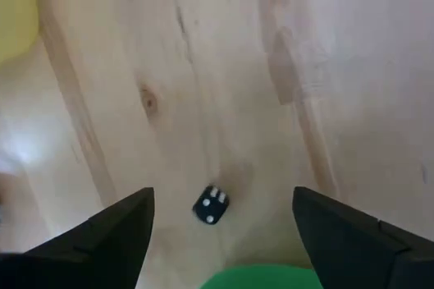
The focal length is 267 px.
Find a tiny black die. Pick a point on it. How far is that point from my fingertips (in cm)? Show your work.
Where the fingertips would meet: at (226, 196), depth ~ 11.0 cm
Tiny black die: at (211, 204), depth ~ 12.4 cm
Forward = object depth - fingertip depth = 12.4 - 11.0 = 1.4 cm
Right of the fingertips ~ -0.5 cm
Down from the fingertips ~ 0.6 cm
Straight-line distance = sqrt(forward**2 + right**2 + down**2) = sqrt(1.4**2 + (-0.5)**2 + 0.6**2) = 1.6 cm
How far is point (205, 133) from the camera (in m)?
0.128
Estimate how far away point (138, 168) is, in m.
0.139
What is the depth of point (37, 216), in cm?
16.0
